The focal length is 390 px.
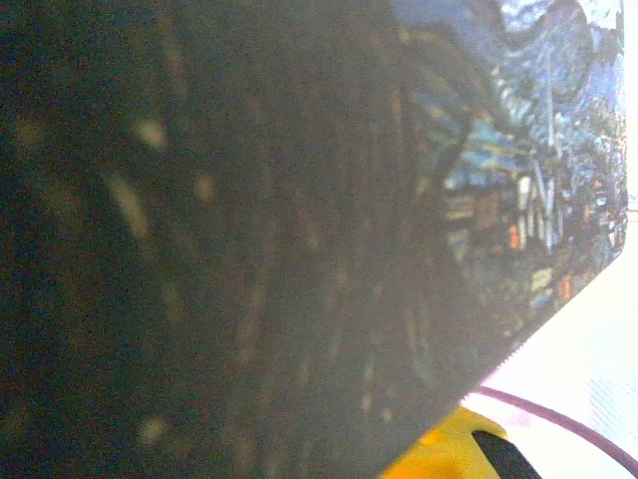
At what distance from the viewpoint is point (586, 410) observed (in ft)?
2.028

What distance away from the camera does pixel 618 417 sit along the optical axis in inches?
23.77

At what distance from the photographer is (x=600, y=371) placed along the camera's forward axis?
632 millimetres

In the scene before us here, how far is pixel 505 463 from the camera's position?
0.055 meters

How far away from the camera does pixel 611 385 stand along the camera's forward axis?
621mm

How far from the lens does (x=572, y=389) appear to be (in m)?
0.633
